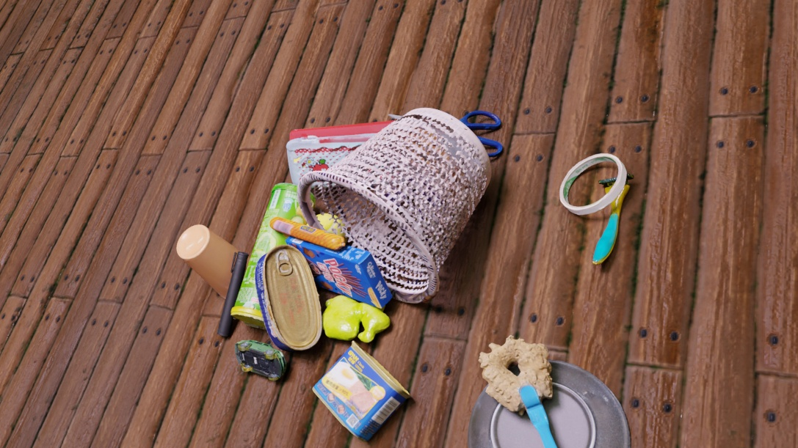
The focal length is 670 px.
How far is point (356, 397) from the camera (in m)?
0.831
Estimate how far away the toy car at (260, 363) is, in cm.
95.7
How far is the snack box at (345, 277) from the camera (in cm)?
93.1
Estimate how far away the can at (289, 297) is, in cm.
94.0
